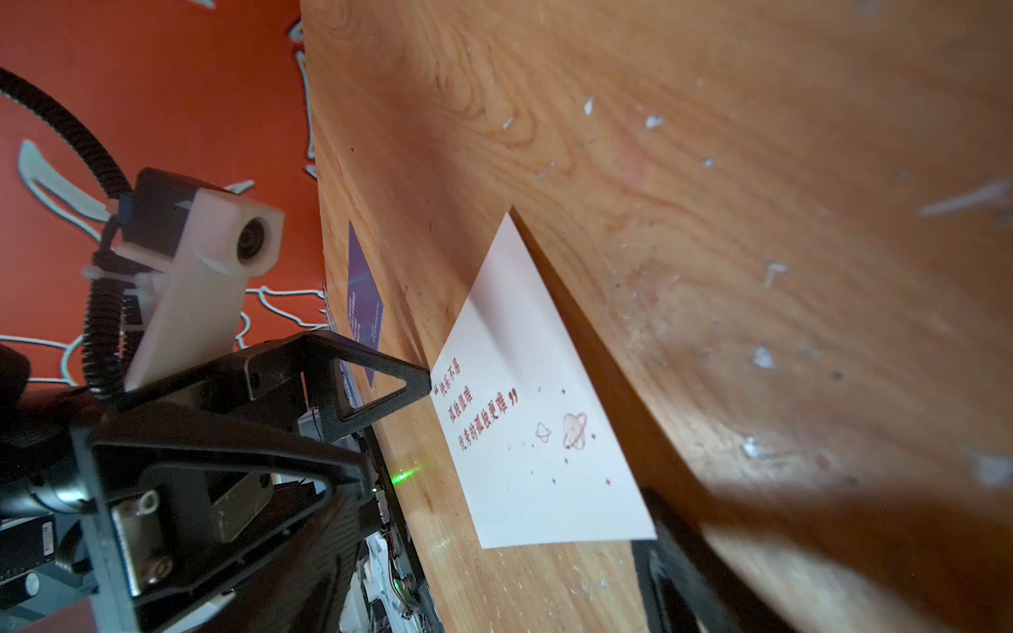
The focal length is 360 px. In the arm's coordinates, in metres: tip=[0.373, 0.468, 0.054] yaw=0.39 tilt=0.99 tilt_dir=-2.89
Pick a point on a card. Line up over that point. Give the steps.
Card: pixel (540, 462)
Spot straight below the gripper: (587, 461)
Error right in the picture ≈ -0.022 m
Error up in the picture ≈ -0.018 m
Picture right, in the arm's axes = (cos(yaw), sin(yaw)) = (cos(0.39), sin(0.39)) = (0.925, 0.380)
Picture up, in the arm's axes = (-sin(yaw), cos(yaw)) = (-0.380, 0.925)
Move = error right * picture right + error up * picture up = -0.022 * (0.925, 0.380) + (-0.018) * (-0.380, 0.925) = (-0.014, -0.025) m
New position = tip + move = (0.373, 0.468) + (-0.014, -0.025) = (0.359, 0.443) m
Length of the move = sqrt((-0.014)^2 + (-0.025)^2) = 0.029 m
Lined up already (within 0.02 m)? 0.029 >= 0.02, so no
